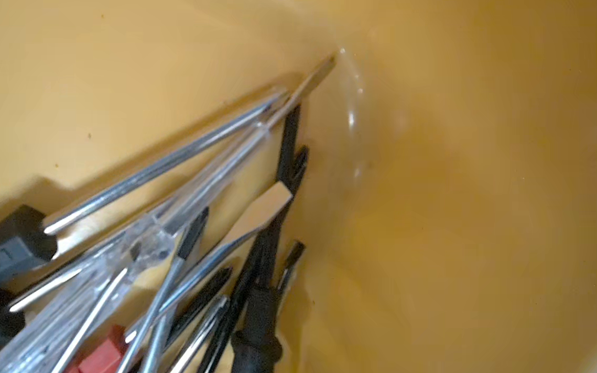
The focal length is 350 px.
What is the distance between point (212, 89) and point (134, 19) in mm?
24

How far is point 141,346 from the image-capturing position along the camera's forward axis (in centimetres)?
9.1

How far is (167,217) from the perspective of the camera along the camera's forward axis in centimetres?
9.0

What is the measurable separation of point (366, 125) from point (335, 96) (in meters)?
0.011

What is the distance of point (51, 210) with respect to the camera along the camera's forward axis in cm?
8.4

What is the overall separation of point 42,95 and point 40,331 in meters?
0.059

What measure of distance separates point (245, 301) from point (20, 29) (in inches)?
3.50

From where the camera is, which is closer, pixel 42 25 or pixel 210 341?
pixel 42 25

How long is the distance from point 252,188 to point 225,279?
27 millimetres

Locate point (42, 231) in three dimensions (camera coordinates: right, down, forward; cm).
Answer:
(-6.6, 1.0, 7.8)

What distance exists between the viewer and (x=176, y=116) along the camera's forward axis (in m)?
0.091

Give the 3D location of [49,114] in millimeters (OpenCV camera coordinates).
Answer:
(-64, -18, 81)

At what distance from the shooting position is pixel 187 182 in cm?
9.4

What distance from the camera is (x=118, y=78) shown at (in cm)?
8.5

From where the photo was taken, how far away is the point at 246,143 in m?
0.095

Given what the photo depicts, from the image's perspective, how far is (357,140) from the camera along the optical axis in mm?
101

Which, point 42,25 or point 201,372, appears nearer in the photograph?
point 42,25

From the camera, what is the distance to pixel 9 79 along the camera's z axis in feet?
0.252

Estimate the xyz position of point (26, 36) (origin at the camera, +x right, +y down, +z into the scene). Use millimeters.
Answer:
(-66, -35, 77)

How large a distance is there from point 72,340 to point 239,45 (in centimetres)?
8.7
